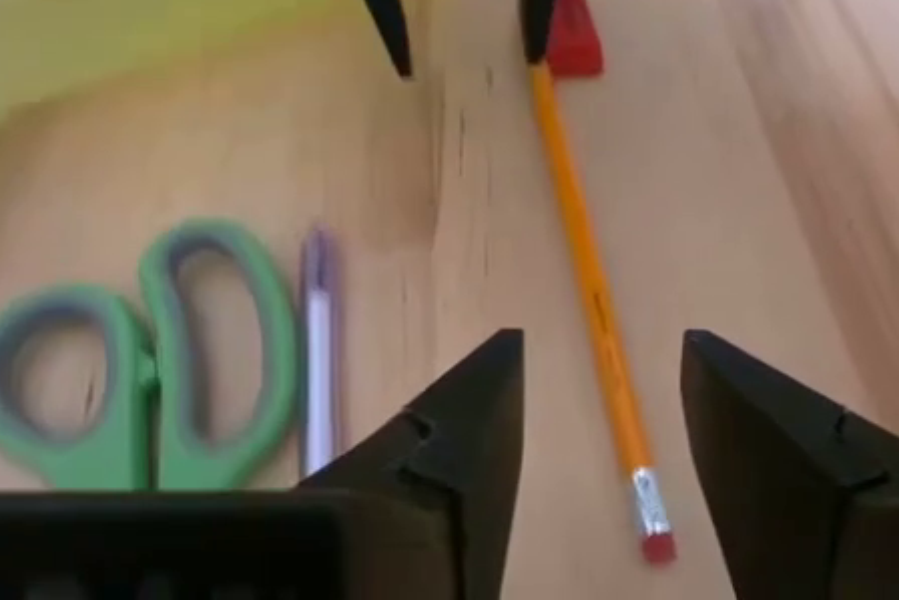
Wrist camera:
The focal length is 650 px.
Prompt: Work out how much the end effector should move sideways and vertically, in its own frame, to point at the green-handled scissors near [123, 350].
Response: left by 4.5 inches, down by 1.0 inches

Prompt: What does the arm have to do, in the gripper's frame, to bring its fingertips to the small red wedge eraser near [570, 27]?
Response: left by 0.1 inches, up by 1.8 inches, forward by 5.9 inches

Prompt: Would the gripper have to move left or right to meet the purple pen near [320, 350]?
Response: left

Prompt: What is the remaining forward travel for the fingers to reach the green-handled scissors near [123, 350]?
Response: roughly 1.7 inches

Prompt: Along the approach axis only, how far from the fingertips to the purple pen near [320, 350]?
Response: roughly 1.9 inches

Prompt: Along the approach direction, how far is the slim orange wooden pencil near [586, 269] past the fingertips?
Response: roughly 2.8 inches

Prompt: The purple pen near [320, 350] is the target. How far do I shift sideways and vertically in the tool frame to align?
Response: left by 2.7 inches, down by 1.1 inches

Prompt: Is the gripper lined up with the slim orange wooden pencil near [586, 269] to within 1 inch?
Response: yes

